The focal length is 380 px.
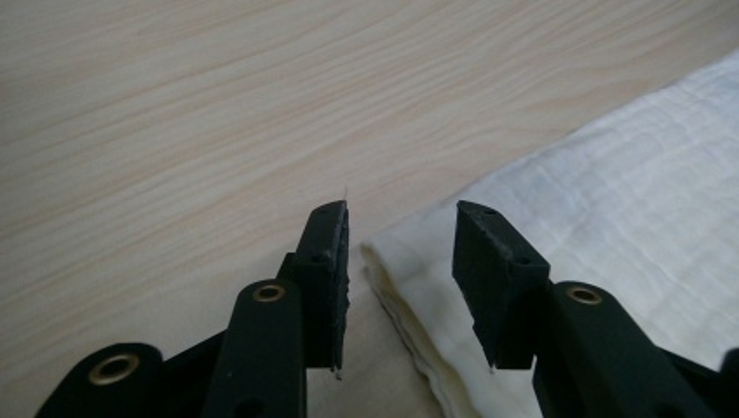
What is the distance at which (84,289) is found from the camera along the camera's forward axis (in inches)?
5.08

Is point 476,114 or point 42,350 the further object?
point 476,114

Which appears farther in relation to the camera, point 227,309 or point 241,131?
point 241,131

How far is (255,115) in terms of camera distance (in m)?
0.173

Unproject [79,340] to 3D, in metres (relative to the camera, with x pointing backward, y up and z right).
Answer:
(-0.120, -0.042, -0.093)

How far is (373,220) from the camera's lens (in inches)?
5.66

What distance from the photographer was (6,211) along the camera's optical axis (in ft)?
0.479

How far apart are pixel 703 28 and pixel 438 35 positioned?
0.150 metres

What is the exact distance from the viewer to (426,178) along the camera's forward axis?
0.507 ft

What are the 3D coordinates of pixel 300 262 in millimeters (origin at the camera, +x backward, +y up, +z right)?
(-74, -10, -14)

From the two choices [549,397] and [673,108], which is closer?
[549,397]

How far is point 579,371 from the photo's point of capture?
0.055m

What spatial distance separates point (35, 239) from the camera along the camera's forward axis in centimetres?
14.0

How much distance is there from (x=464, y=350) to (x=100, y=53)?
8.98 inches

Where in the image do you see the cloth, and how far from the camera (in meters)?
(612, 199), 0.149 meters

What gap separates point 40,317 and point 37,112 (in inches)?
4.17

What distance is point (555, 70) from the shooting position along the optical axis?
0.191m
